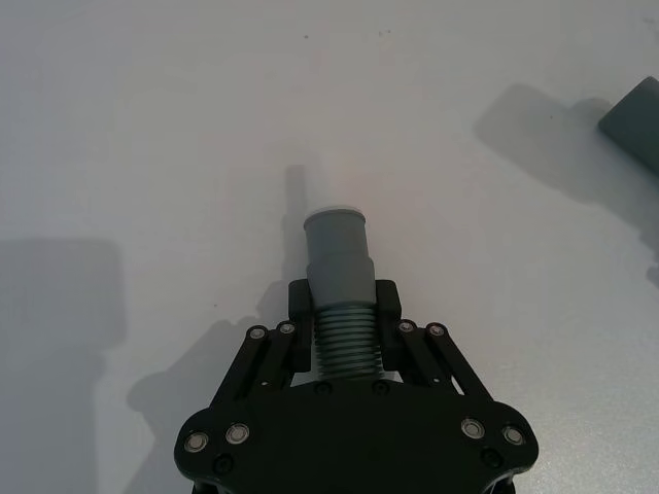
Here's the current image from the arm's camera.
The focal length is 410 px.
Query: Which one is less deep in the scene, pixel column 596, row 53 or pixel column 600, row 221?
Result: Pixel column 600, row 221.
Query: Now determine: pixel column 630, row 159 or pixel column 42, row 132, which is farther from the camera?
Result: Pixel column 630, row 159.
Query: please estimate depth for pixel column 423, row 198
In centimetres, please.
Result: 20.5 cm.
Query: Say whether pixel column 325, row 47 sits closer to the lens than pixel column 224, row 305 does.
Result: No.
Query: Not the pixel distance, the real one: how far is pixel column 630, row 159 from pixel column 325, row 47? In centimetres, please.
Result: 18.8 cm.
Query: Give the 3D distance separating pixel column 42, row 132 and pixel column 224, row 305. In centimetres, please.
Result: 11.8 cm.
